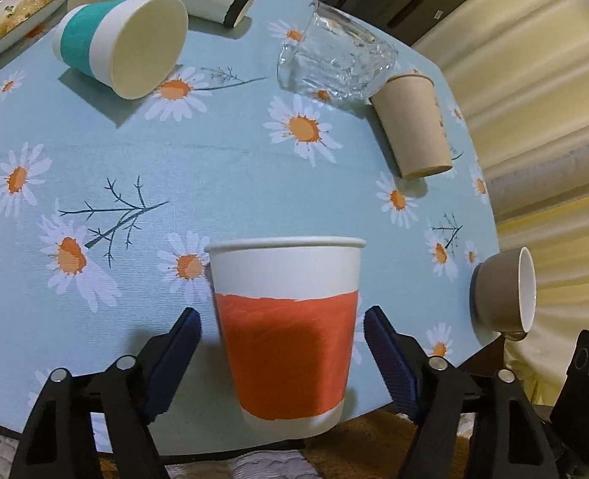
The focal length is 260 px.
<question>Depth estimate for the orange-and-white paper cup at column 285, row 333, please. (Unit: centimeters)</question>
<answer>9.3 cm from the camera.</answer>
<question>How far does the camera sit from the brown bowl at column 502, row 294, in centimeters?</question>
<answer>Looks like 20.6 cm.</answer>
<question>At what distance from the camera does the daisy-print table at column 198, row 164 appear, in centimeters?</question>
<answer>15.3 cm, roughly.</answer>
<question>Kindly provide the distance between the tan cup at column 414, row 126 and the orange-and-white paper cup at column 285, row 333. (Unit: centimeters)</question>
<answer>Just about 19.4 cm.</answer>
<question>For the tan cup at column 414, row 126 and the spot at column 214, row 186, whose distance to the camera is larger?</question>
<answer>The tan cup at column 414, row 126, I'd say.</answer>
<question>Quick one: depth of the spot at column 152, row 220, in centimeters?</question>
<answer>The camera is 13.5 cm from the spot at column 152, row 220.</answer>
